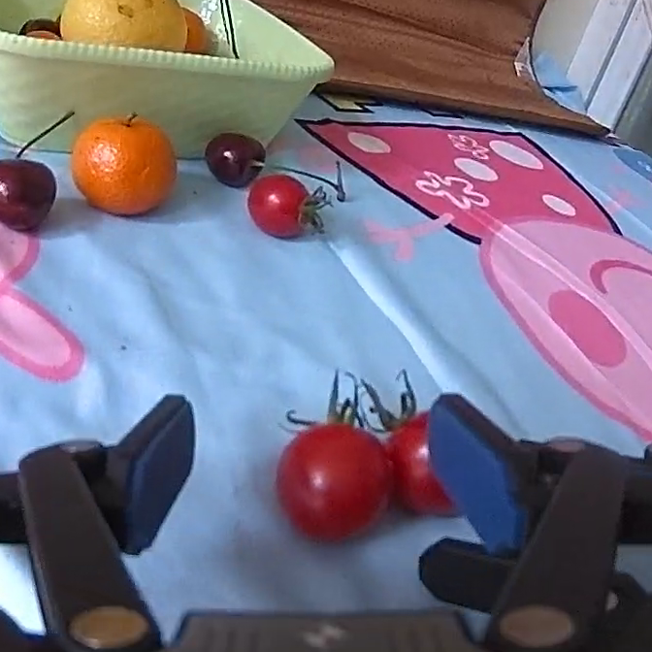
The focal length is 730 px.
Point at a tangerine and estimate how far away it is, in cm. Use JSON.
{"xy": [122, 165], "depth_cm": 25.8}
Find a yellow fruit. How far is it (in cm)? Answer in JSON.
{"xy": [122, 7], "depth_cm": 32.8}
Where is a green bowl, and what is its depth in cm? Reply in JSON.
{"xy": [130, 95], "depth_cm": 28.7}
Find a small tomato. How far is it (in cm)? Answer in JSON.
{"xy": [280, 206], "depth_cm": 28.5}
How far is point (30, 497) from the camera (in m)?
0.084
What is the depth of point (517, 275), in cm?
33.4
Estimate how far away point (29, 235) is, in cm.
24.3
